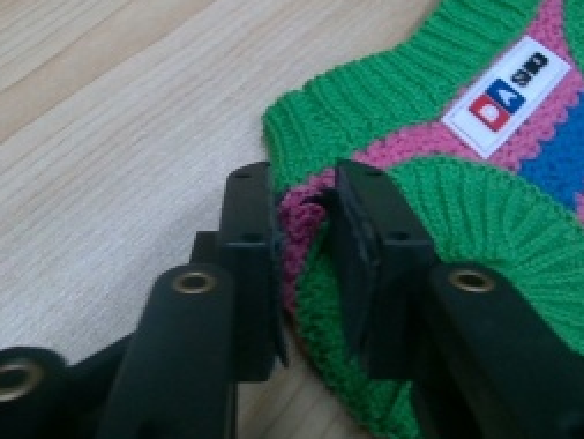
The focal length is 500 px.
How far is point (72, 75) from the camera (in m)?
0.129
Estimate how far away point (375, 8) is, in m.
0.144
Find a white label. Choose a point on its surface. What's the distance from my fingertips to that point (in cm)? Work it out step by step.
Where the fingertips would meet: pixel (312, 221), depth ≈ 11.2 cm
White label: pixel (511, 91), depth ≈ 11.4 cm
Ahead = object depth − fingertip depth = 11.4 − 11.2 = 0.2 cm
Right of the fingertips ≈ 4.6 cm
Down from the fingertips ≈ -3.0 cm
Total distance = √(ahead² + right² + down²) = √(0.2² + 4.6² + (-3.0)²) = 5.5 cm
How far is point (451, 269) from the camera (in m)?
0.073
